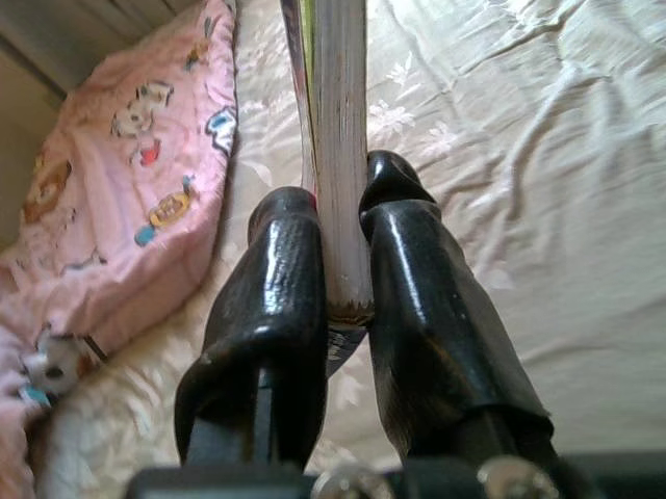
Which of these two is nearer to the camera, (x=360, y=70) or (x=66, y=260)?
(x=360, y=70)

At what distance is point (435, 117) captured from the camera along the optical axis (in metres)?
0.548

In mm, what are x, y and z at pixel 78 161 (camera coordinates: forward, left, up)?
(943, 572, 191)

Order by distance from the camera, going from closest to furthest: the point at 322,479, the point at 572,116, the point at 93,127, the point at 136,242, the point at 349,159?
the point at 322,479, the point at 349,159, the point at 572,116, the point at 136,242, the point at 93,127

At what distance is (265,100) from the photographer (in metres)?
0.781

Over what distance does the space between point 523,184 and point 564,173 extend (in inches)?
1.54

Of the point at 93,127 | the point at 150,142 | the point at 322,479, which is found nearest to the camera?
the point at 322,479

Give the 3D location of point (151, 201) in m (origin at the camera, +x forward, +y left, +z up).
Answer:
(0.733, 0.315, 0.078)

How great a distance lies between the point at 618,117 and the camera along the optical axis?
0.421 meters

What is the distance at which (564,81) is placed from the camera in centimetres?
48.0

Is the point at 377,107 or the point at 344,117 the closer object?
the point at 344,117

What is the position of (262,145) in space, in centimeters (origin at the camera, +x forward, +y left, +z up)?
(70.5, 11.3, 17.0)

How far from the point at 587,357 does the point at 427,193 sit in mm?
321

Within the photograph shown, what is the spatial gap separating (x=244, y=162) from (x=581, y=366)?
56.1 cm

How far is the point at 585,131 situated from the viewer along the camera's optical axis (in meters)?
0.432

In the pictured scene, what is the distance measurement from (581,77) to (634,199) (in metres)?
0.183

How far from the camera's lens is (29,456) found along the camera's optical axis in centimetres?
53.8

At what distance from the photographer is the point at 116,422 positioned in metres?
0.511

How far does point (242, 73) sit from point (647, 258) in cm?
79.7

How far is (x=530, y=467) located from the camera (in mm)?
56

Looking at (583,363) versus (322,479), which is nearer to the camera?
(322,479)

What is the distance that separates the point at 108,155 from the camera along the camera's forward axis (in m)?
0.895

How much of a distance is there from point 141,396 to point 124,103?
798 mm
